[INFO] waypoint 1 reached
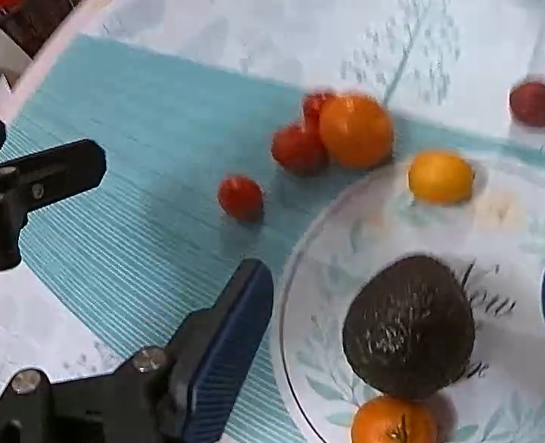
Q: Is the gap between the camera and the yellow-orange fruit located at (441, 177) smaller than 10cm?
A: no
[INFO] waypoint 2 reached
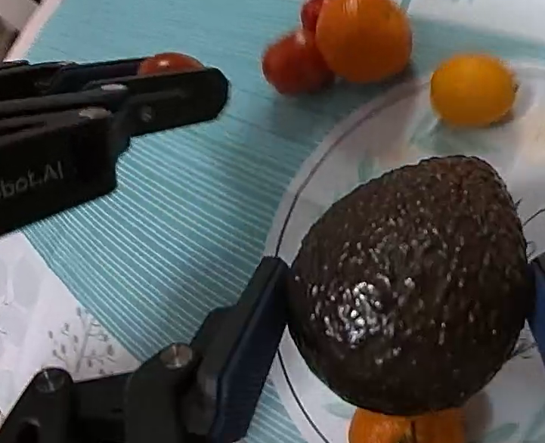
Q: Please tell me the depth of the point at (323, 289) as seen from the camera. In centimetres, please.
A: approx. 10.5cm
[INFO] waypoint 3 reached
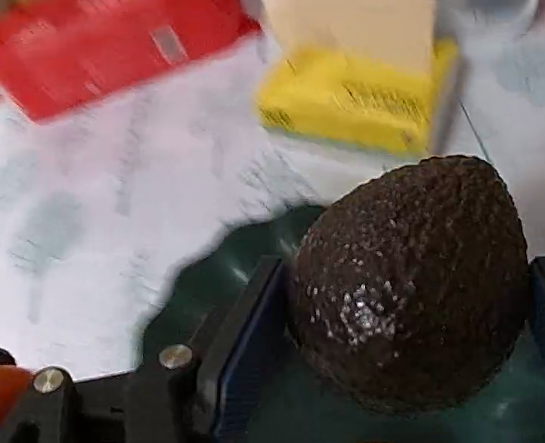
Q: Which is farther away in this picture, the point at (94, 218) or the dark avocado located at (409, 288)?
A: the point at (94, 218)
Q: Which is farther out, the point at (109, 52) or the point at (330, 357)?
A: the point at (109, 52)
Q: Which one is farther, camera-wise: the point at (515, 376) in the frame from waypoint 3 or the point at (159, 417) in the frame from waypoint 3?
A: the point at (515, 376) in the frame from waypoint 3
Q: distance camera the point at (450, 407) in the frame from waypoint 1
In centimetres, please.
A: approx. 21.0cm
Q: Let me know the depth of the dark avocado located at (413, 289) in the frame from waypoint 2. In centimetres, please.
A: approx. 9.3cm
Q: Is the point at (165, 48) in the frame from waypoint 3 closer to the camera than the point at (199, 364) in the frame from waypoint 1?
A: no
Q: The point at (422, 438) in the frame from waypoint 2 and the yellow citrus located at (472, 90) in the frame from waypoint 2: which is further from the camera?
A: the yellow citrus located at (472, 90) in the frame from waypoint 2
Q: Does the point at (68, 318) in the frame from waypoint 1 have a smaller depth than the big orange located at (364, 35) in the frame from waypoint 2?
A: no
